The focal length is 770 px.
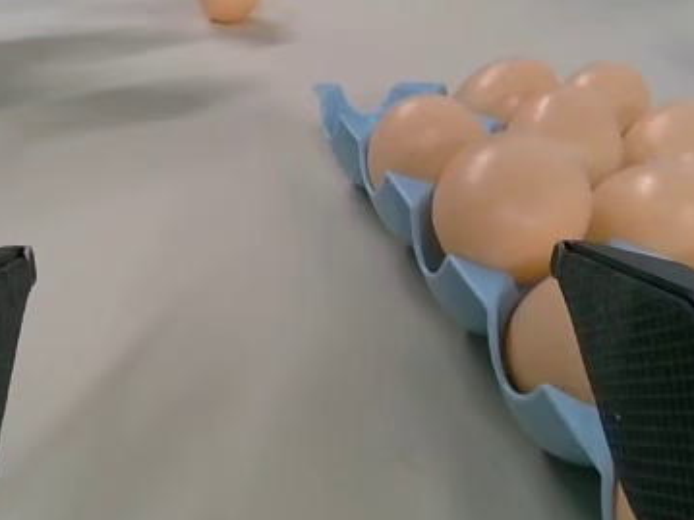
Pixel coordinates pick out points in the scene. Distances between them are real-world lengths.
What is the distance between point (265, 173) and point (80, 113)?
0.300ft

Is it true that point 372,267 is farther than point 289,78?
No

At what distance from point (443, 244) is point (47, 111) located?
196mm

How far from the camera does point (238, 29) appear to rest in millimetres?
465

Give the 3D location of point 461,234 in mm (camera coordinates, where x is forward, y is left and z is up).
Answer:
(210, -30, 7)

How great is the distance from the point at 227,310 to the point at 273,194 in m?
0.076

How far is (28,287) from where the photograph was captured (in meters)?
0.101

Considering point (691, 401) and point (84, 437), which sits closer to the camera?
point (691, 401)

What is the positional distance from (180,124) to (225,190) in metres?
0.061

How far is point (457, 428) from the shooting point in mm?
200

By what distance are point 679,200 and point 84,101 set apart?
24.2 centimetres

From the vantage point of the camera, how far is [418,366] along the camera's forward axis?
0.218 metres

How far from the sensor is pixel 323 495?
17.3 centimetres

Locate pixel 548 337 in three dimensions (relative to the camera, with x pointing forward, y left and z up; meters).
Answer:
(0.181, -0.045, -0.017)

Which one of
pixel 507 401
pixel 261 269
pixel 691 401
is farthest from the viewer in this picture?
pixel 261 269

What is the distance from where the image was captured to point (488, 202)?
207mm

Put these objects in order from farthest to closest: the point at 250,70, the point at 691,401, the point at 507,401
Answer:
the point at 250,70, the point at 507,401, the point at 691,401

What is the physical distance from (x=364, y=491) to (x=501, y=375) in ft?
0.141

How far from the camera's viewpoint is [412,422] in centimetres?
19.8

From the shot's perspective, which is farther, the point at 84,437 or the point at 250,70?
the point at 250,70

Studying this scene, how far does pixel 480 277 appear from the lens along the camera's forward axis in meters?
0.202

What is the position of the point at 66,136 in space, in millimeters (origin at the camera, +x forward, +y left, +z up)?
(301, 115, 51)

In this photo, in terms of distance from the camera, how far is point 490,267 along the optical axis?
208 millimetres
